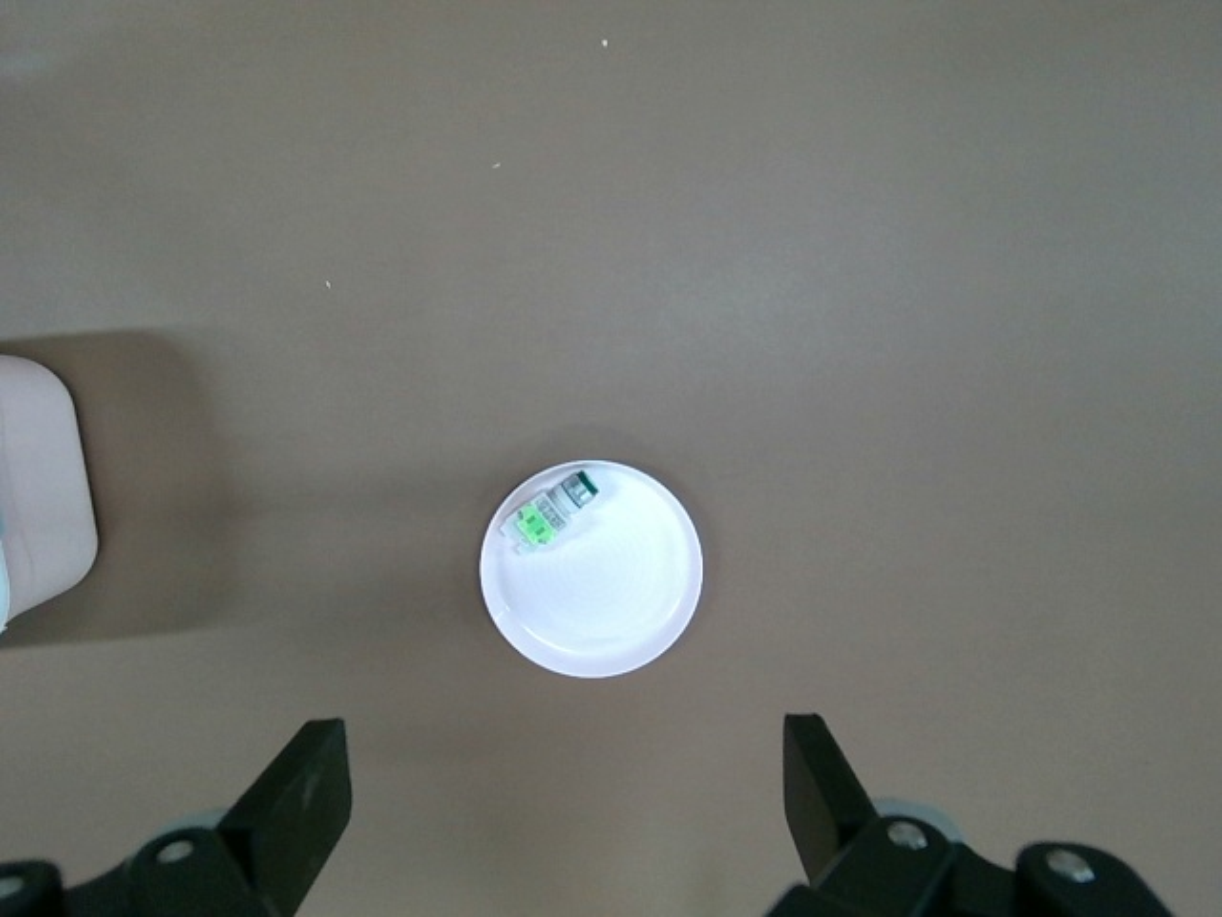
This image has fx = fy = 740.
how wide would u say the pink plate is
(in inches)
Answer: 7.3 in
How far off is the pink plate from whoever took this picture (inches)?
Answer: 24.8 in
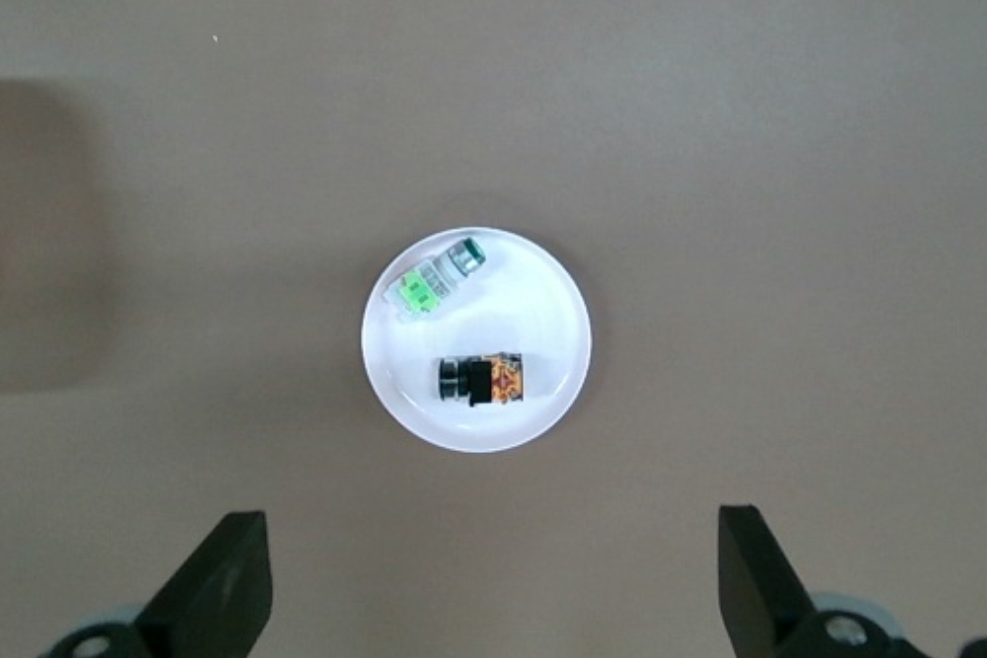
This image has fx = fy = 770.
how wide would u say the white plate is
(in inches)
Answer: 7.3 in
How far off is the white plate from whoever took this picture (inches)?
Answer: 24.4 in
